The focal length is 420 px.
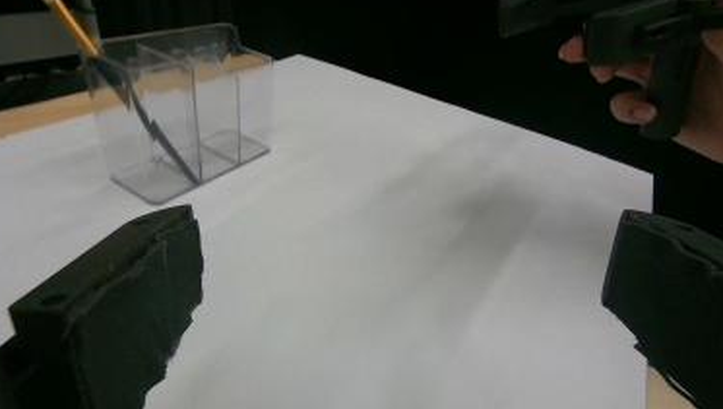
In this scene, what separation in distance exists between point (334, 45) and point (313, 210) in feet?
4.392

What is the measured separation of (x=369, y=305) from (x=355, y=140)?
0.731 feet

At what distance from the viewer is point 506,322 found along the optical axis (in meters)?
0.265

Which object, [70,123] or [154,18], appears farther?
[154,18]

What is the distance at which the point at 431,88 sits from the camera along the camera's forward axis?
1.369 metres

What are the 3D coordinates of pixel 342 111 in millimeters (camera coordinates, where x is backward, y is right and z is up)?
(-500, -23, 110)

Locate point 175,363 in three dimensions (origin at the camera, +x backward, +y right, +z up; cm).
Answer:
(-21.1, -9.4, -8.1)

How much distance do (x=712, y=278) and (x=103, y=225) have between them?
1.050 feet

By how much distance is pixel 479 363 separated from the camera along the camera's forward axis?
23.7 centimetres

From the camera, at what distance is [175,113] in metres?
0.289

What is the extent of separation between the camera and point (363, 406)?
207mm

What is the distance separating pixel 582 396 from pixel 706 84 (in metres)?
0.213

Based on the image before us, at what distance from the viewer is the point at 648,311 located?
7.6 cm

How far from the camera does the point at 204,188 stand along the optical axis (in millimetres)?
337

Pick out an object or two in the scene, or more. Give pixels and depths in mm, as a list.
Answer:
- holder (204,113): 310 mm

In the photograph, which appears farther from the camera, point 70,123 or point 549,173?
point 549,173

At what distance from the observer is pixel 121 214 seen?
299 mm

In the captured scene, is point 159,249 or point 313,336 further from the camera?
point 313,336
